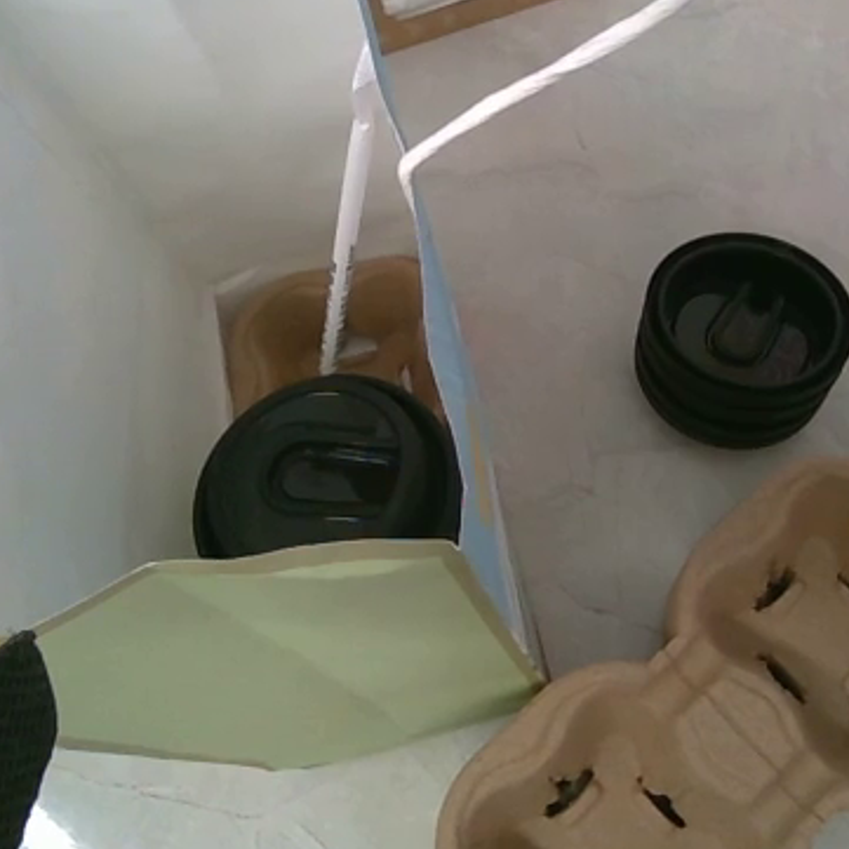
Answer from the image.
Determine whether the gripper lies to the right or left of the takeout coffee near (328,466) in image coordinates. Answer: Right.
I need the image direction: is the loose pulp carrier near (758,709) up or down from the takeout coffee near (328,466) in this shot? Answer: Down.
Compared with the loose pulp carrier near (758,709), is the white paper bag near (102,118) further right or left in the photo? Answer: Left.
On the screen, to get to the white paper bag near (102,118), which vertical direction does the takeout coffee near (328,466) need to take? Answer: Up.
